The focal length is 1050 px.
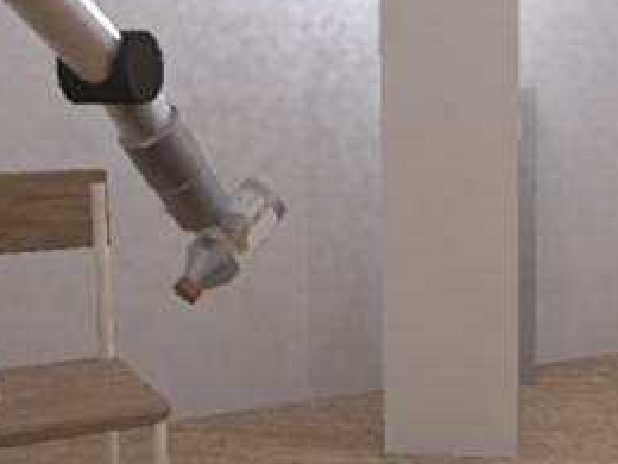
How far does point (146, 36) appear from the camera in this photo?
3.207 ft

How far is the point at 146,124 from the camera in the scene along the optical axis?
100.8 cm

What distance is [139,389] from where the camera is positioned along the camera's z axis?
1.944m

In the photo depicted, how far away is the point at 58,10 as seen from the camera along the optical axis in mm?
861

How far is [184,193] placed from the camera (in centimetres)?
106.1
